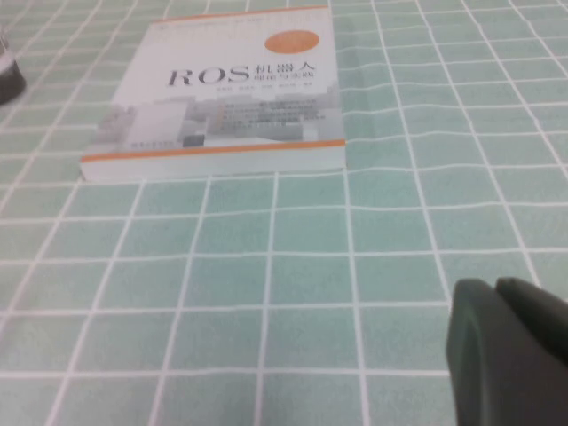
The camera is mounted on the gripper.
Determine the distance from the spot at (259, 196) to the spot at (512, 317). Answer in millimetres. 275 millimeters
More than 210 millimeters between the camera and the spot at (512, 317)? No
Find the distance between the spot at (27, 385) and the spot at (43, 193). Answer in millimetres. 165 millimeters
